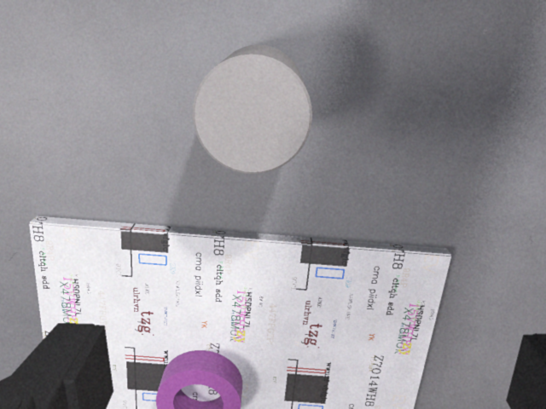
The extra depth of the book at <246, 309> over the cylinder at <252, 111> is 0.11 metres.
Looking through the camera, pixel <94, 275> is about 0.29 metres away.
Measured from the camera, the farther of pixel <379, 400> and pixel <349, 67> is pixel <379, 400>.
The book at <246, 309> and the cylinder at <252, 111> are 0.15 metres apart.
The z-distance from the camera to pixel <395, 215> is 0.28 metres.
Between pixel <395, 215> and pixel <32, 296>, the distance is 0.24 metres.
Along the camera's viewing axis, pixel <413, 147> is 0.27 metres out.
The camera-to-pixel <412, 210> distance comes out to 0.28 metres.
